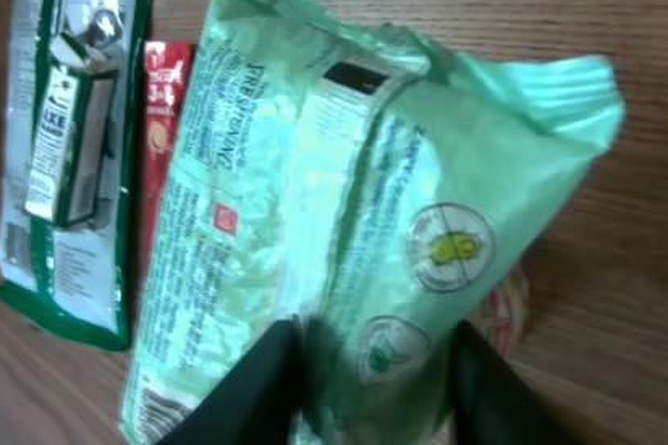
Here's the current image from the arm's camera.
The sideways correction needed to align the end effector with the green snack bag located at (346, 170) is 0.4 cm to the left.
Seen from the hand camera, aiming at the green snack bag located at (346, 170) calls for a shift up.
